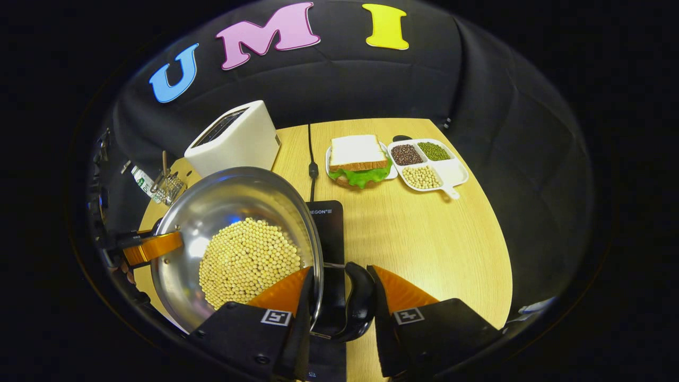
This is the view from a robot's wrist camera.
more distant: the induction cooktop near (328, 228) or the point at (381, 149) = point at (381, 149)
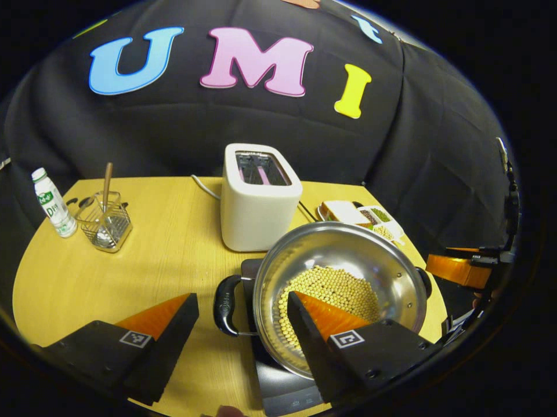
more distant: the light wooden table near (150, 260) or the point at (184, 197) = point at (184, 197)
